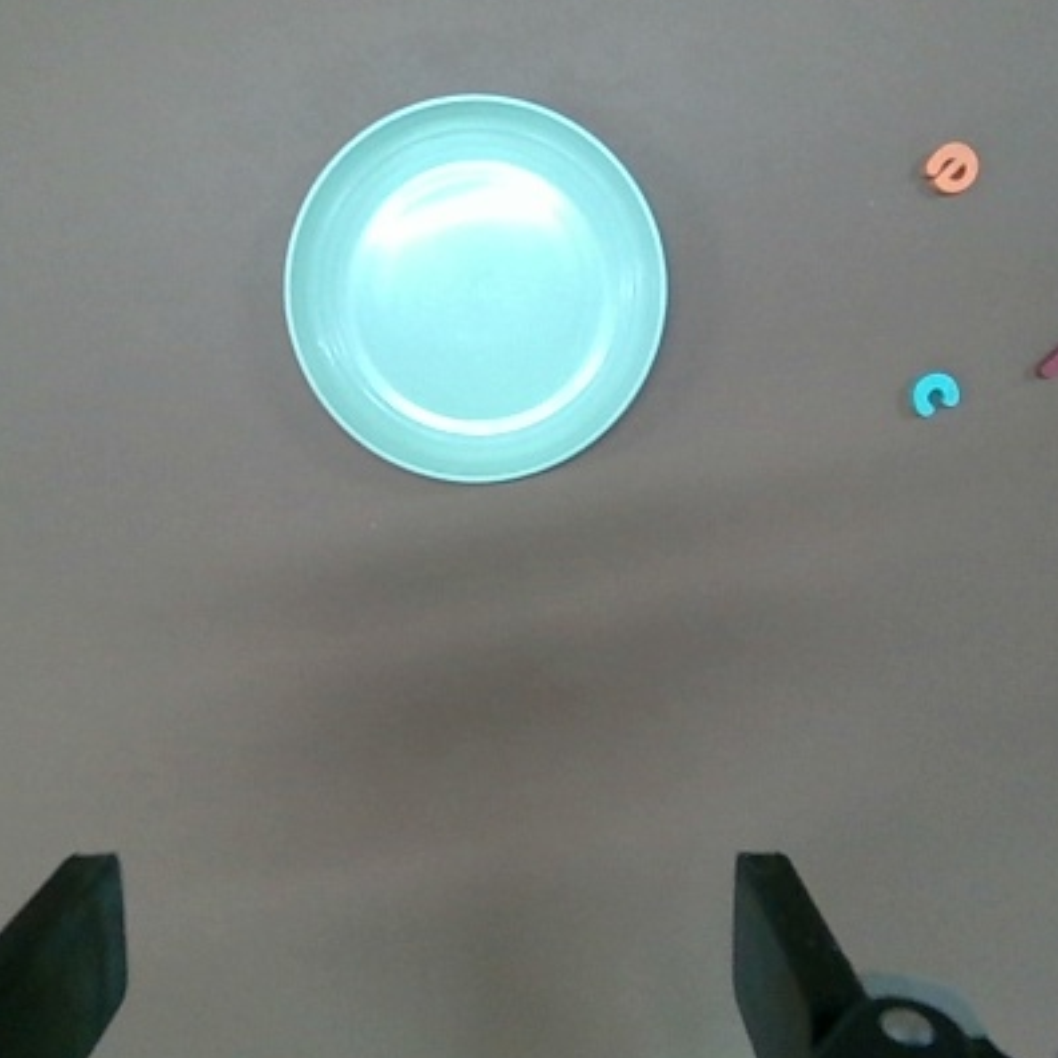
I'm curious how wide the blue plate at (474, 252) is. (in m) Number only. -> 0.197
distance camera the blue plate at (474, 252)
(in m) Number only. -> 0.552
